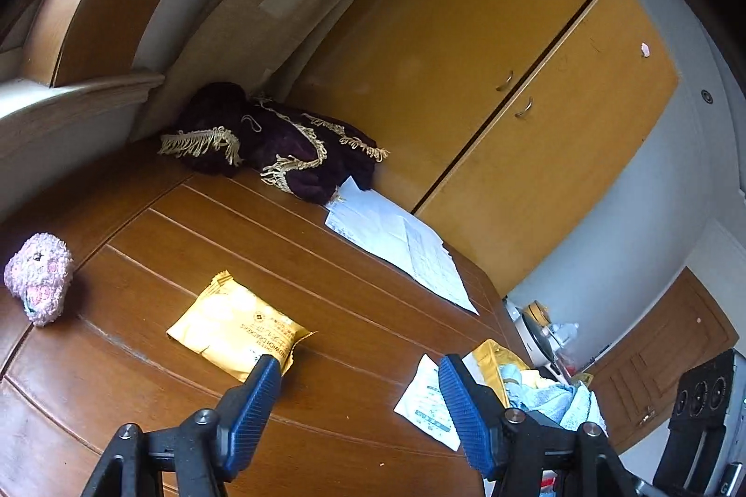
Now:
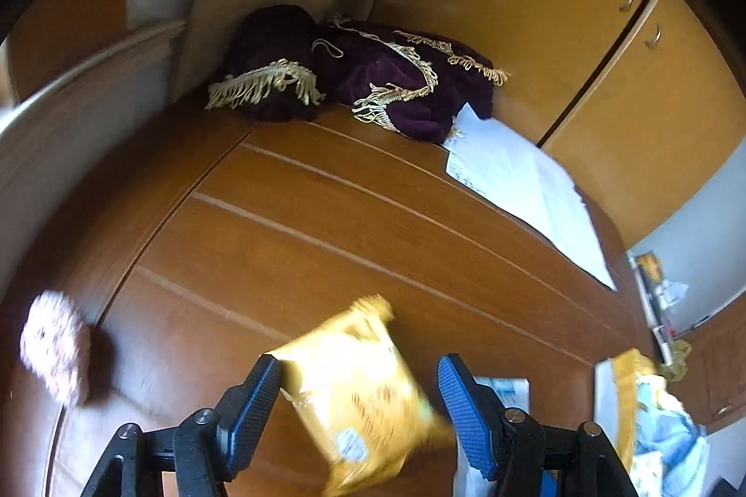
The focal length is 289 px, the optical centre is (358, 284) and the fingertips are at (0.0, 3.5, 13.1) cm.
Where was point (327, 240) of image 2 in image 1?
[237, 252]
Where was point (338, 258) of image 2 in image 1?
[245, 264]
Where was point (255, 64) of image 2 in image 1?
[201, 126]
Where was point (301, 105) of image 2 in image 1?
[226, 164]
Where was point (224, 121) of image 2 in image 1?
[169, 166]
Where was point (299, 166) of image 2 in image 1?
[221, 206]
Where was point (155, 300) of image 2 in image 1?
[118, 266]
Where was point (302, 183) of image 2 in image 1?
[222, 217]
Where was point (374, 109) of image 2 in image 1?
[276, 174]
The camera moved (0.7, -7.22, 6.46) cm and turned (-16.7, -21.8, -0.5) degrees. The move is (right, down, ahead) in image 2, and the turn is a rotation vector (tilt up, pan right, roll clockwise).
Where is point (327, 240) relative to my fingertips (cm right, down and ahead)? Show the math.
Same point in image 1: (237, 252)
Lens distortion: small
With the camera's turn undone = (237, 252) rotated by (16.7, 21.8, 0.5) degrees = (350, 166)
Shift in y = 166 - 240 = -74 px
Pixels from centre = 166 - 284 = -118 px
Depth = (focal length * move down - pixels from centre * move ahead) / shift = (289 * (-7.22) - (-118) * 6.46) / (-74) = (-2086.58 - (-762.28)) / (-74) = -1324.3 / (-74) = 17.9 cm
Right of the camera = (x - centre x) * depth / focal length = (327 - 358) * 17.9 / 289 = -1.9 cm
Down from the camera = (y - centre y) * depth / focal length = (240 - 284) * 17.9 / 289 = -2.7 cm
From the fingertips = (right, down, depth) - fingertips = (-1.9, -2.7, 17.9) - (0.0, 3.5, 13.1) = (-1.9, -6.2, 4.8) cm
Between the fingers? no
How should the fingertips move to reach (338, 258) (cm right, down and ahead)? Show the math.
Same point in image 1: (245, 264)
Lens distortion: small
With the camera's turn undone = (245, 264) rotated by (16.7, 21.8, 0.5) degrees = (358, 178)
Shift in y = 178 - 258 = -80 px
Pixels from centre = 178 - 284 = -106 px
Depth = (focal length * move down - pixels from centre * move ahead) / shift = (289 * (-7.22) - (-106) * 6.46) / (-80) = (-2086.58 - (-684.76)) / (-80) = -1401.82 / (-80) = 17.5 cm
Right of the camera = (x - centre x) * depth / focal length = (338 - 358) * 17.5 / 289 = -1.2 cm
Down from the camera = (y - centre y) * depth / focal length = (258 - 284) * 17.5 / 289 = -1.6 cm
From the fingertips = (right, down, depth) - fingertips = (-1.2, -1.6, 17.5) - (0.0, 3.5, 13.1) = (-1.2, -5.1, 4.4) cm
Between the fingers? no
